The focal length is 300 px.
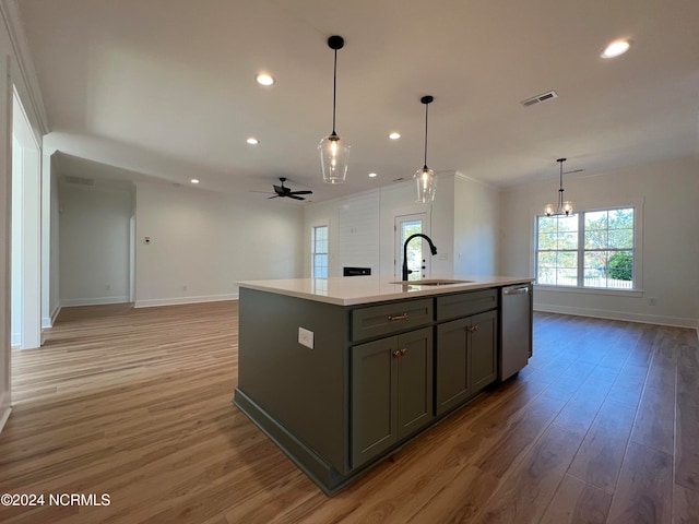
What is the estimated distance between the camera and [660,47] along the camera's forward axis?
2.24 metres

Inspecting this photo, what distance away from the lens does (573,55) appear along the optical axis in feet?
7.64

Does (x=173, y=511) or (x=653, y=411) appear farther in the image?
(x=653, y=411)

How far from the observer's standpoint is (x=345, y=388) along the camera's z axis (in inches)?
55.4

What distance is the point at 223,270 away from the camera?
7.77 meters

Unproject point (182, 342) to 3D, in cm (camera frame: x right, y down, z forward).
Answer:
(-216, 104, 393)

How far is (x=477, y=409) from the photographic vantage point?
2.24 m

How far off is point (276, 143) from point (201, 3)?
93.1 inches

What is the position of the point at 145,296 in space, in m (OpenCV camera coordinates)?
(-4.45, 0.75, 6.61)

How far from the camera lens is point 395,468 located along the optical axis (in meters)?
1.60

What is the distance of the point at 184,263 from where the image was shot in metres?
7.16

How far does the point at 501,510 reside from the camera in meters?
1.34

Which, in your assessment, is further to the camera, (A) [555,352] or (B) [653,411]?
(A) [555,352]

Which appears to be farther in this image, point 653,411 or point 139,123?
point 139,123

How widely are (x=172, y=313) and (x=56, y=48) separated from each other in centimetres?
460

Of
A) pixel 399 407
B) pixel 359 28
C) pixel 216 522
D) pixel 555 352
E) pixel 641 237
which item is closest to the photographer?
pixel 216 522

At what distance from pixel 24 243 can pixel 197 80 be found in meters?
2.95

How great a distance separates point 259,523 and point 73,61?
3.52 m

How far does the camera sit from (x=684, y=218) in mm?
4805

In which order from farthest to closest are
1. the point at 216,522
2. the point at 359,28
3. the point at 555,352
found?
the point at 555,352 → the point at 359,28 → the point at 216,522

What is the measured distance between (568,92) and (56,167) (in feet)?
25.7

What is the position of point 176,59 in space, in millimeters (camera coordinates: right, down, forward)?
(-1384, -1620, 2422)

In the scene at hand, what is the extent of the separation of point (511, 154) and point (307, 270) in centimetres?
620
